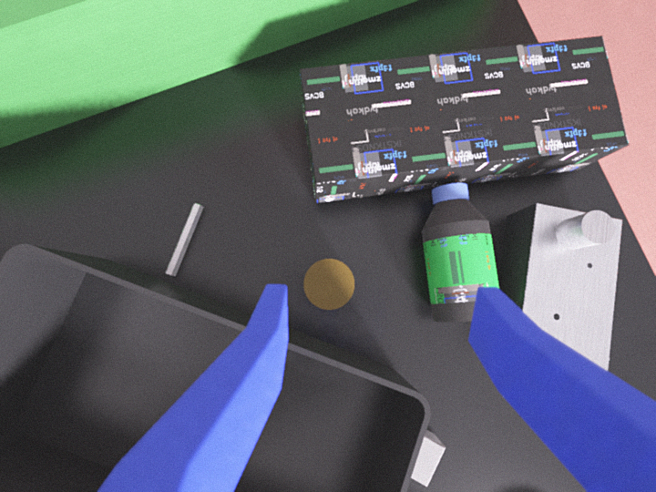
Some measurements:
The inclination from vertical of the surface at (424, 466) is 90°.
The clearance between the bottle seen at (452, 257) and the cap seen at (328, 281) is 6 cm.
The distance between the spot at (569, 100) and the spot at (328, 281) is 25 cm.
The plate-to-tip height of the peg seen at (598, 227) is 3 cm.
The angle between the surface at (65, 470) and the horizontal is 90°.
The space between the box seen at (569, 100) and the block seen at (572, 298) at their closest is 4 cm.
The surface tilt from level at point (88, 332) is 0°.
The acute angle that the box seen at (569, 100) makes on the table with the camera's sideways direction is 8°.
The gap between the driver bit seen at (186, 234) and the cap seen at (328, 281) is 11 cm.
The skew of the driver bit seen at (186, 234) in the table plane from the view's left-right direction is 70°.
